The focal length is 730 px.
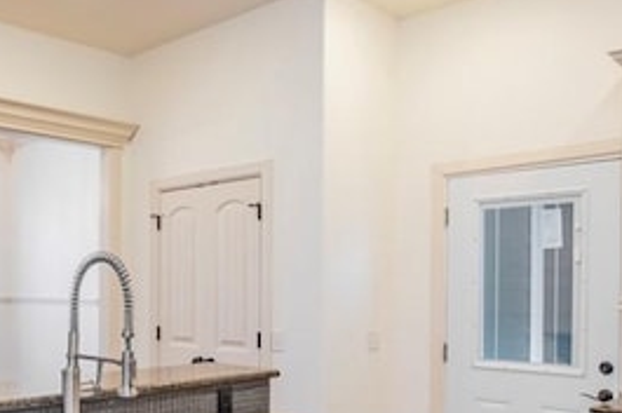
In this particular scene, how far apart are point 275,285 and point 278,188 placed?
21.1 inches

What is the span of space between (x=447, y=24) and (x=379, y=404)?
86.4 inches

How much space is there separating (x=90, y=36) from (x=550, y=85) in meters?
2.71

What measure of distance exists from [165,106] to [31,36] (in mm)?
945

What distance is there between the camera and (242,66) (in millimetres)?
4394

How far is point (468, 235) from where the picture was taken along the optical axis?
14.0 feet

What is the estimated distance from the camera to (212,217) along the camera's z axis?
14.7 ft

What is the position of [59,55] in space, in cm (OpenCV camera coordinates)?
(-163, -97, 465)

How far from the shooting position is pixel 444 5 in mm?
4497

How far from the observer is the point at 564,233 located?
3.99 metres

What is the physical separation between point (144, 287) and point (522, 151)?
245 cm

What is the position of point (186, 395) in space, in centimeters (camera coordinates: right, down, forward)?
(-43, 65, 242)

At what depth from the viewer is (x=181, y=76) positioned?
15.5ft

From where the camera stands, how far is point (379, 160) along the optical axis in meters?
4.43

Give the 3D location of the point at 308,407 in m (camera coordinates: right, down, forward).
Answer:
(-0.02, 1.08, 3.84)

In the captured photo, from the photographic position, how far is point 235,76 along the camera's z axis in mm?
4428

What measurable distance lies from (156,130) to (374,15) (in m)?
1.54

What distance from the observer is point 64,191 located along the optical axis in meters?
6.14
